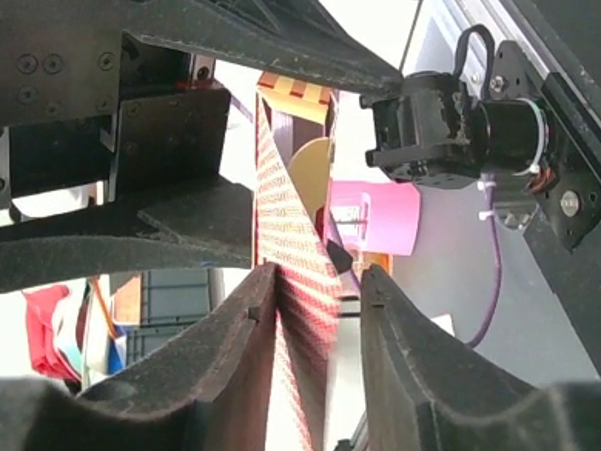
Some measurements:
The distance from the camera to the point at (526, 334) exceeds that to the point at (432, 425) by 19.3in.
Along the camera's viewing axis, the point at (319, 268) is 4.9in out.
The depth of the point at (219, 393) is 2.8in.
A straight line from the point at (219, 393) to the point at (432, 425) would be 1.1in long.
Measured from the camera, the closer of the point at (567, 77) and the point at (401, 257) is the point at (567, 77).
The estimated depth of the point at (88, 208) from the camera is 8.6in.
